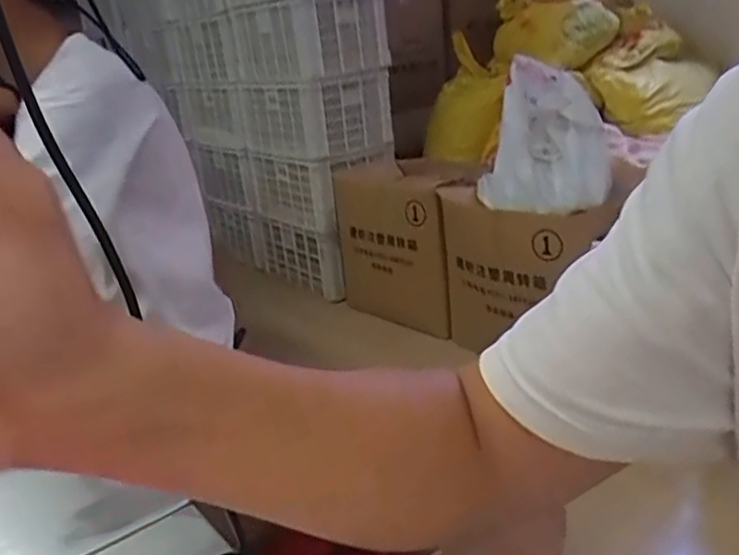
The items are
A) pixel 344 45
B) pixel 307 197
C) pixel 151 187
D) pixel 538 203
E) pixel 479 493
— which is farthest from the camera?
pixel 307 197

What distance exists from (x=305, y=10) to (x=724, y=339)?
97.75 inches

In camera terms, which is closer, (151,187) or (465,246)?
(151,187)

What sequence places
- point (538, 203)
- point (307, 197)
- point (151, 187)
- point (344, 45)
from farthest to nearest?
point (307, 197) → point (344, 45) → point (538, 203) → point (151, 187)

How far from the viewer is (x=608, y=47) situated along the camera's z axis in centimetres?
267.2

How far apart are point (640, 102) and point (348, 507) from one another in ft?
8.182

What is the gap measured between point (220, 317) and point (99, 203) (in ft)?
0.892

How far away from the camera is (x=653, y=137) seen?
2564 millimetres

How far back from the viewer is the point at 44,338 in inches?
7.17

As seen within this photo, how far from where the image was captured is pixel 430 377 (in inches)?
14.33

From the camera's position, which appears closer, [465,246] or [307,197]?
[465,246]

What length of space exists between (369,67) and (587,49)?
33.88 inches

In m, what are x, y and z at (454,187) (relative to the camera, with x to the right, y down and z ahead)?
(0.270, -0.288, 2.114)

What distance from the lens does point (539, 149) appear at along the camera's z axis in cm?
194.3

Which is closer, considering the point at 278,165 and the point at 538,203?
the point at 538,203

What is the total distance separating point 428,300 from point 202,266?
136.5 cm

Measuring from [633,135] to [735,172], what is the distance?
253.5cm

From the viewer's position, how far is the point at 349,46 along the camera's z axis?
251.9cm

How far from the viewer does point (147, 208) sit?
3.014ft

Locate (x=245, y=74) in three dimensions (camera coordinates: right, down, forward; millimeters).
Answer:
(-517, -843, 2749)

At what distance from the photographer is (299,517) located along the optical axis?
0.997 feet

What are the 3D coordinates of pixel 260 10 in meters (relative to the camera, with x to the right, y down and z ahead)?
(-0.428, -1.052, 2.609)

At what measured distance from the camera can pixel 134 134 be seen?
3.005 feet
